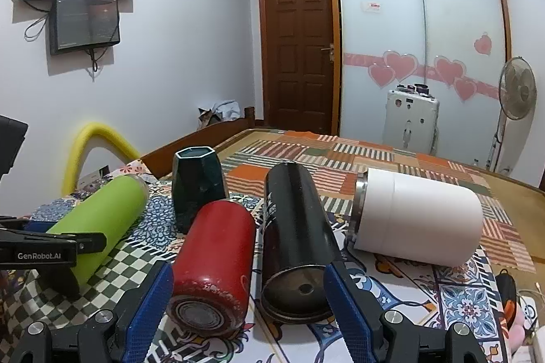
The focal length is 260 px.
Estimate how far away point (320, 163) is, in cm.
95.5
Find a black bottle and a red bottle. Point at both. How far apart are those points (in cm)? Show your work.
Black bottle: pixel (295, 234), depth ≈ 18.2 cm
Red bottle: pixel (217, 263), depth ≈ 16.3 cm
Offset in the image plane ≈ 5.7 cm
Depth offset = 18.2 − 16.3 = 1.9 cm
Total distance = √(offset in the image plane² + depth offset²) = √(5.7² + 1.9²) = 6.0 cm
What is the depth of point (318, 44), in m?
2.232
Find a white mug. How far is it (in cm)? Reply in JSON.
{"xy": [414, 217], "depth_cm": 18.9}
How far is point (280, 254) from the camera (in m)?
0.170
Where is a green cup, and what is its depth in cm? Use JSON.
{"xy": [98, 225], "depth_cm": 22.6}
